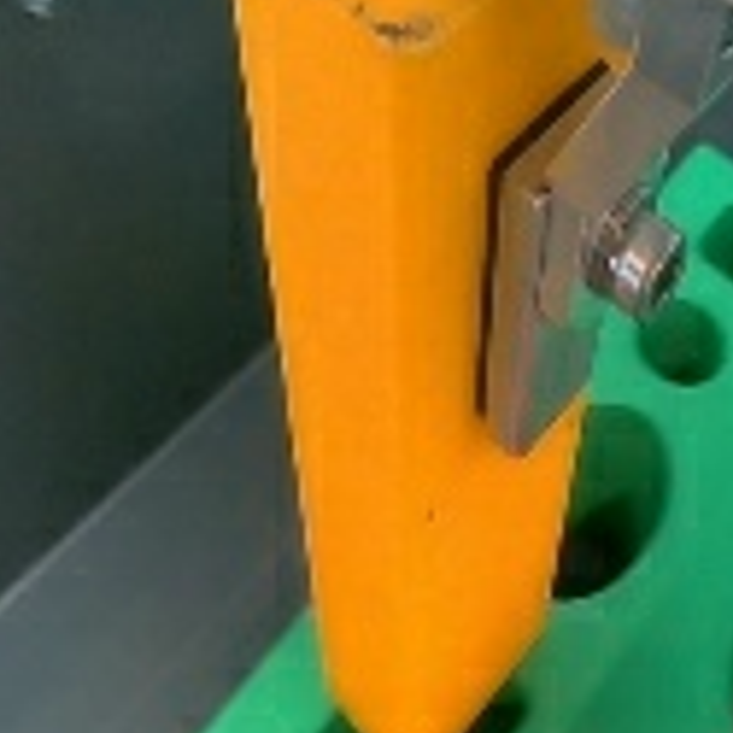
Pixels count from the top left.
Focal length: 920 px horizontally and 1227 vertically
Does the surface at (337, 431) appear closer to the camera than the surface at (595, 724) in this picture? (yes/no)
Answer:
Yes
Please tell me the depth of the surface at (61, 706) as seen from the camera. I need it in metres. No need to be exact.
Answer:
Relative to the camera, the surface at (61, 706) sits at a depth of 0.27 meters.
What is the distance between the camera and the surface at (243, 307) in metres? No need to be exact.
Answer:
The surface at (243, 307) sits 0.33 meters from the camera.
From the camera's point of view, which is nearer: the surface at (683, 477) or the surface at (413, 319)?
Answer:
Of the two, the surface at (683, 477) and the surface at (413, 319), the one nearest the camera is the surface at (413, 319).
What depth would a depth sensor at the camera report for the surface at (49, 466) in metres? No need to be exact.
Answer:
Looking through the camera, the surface at (49, 466) is about 0.30 meters away.
